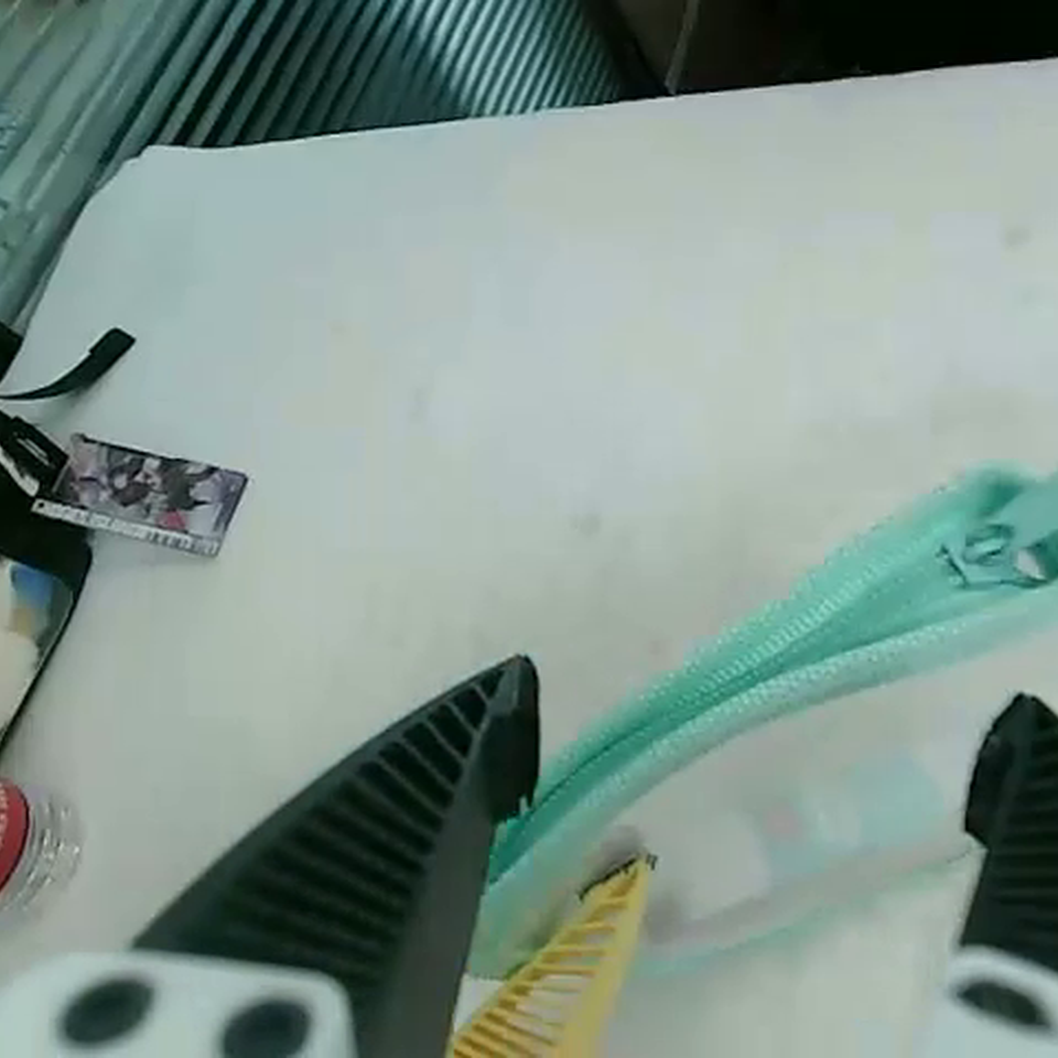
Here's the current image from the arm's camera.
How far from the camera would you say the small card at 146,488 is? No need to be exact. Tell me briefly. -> Depth: 22 inches.
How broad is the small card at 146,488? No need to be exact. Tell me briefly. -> Roughly 2 inches.
